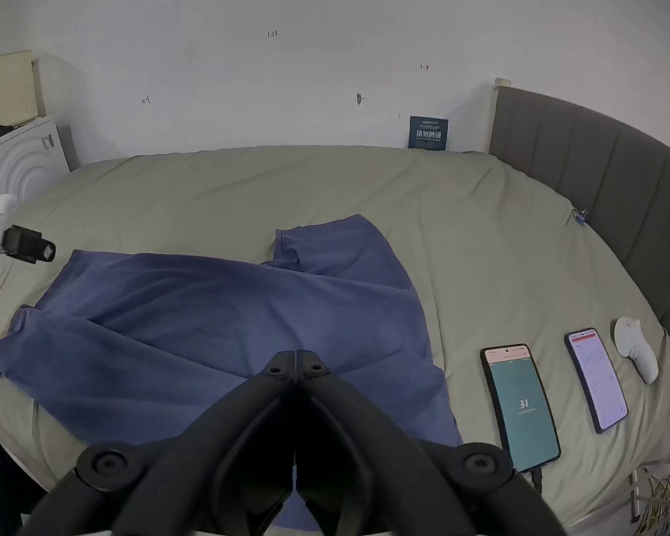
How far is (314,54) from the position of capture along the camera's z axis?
81.7 centimetres

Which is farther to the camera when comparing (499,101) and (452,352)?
(499,101)

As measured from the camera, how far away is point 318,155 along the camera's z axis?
0.855m

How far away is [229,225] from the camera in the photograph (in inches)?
19.40

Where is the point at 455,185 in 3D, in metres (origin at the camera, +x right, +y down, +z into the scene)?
(0.325, -0.208, 0.654)

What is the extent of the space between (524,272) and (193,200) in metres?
0.717

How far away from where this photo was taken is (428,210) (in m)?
0.549

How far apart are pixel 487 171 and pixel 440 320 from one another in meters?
0.635

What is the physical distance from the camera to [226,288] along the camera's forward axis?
316mm

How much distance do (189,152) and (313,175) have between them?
0.762 metres

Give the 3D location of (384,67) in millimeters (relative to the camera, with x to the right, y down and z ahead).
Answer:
(224, -768, 853)

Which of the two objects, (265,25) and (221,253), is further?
(265,25)

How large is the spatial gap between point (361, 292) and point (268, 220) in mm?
273

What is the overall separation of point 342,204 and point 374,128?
64.9 centimetres

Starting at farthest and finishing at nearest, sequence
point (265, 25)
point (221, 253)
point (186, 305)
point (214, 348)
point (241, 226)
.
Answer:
point (265, 25)
point (241, 226)
point (221, 253)
point (186, 305)
point (214, 348)

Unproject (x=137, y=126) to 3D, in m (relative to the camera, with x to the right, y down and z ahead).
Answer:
(-0.944, -0.674, 0.939)

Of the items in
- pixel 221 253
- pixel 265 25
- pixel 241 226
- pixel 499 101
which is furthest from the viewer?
pixel 499 101

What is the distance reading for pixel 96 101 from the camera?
0.810m

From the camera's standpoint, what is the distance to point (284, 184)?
0.640m

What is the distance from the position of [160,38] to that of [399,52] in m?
1.020

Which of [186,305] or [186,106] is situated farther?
[186,106]

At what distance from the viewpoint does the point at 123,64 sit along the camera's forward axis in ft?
2.384

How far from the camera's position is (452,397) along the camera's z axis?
0.265 metres
